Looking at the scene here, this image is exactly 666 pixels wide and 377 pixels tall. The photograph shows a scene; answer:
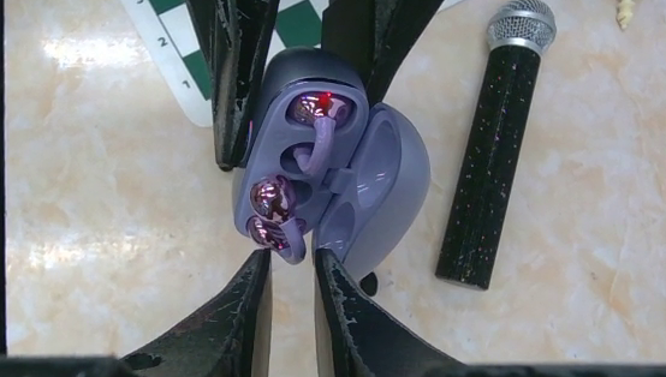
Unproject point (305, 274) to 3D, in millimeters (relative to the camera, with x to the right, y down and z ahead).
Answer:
(-20, 62, 376)

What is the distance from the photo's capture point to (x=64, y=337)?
33.2cm

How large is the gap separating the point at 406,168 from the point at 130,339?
0.29 metres

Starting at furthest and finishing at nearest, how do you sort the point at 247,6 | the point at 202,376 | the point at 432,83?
the point at 432,83, the point at 247,6, the point at 202,376

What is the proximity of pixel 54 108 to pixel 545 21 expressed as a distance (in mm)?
364

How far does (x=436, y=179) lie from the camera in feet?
1.35

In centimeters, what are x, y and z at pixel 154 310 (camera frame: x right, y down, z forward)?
(-12.2, 8.3, 34.8)

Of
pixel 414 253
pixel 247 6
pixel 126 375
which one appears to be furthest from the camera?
pixel 414 253

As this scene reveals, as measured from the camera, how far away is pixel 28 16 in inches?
14.13

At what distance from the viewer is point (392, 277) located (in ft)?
1.28

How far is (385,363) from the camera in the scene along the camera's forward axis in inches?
2.86

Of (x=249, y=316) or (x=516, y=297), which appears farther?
(x=516, y=297)

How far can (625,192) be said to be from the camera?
1.475 ft

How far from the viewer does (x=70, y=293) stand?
337 mm

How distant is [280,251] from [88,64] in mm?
286

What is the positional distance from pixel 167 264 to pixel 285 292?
3.33 inches

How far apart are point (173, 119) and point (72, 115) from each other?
2.73 inches

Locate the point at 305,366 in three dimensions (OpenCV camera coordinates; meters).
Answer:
(-0.019, 0.126, 0.366)

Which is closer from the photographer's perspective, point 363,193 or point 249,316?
point 249,316

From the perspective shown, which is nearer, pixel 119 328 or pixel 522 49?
pixel 119 328

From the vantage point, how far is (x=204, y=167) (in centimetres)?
37.1

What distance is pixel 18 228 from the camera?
0.34m

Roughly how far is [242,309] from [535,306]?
370 millimetres
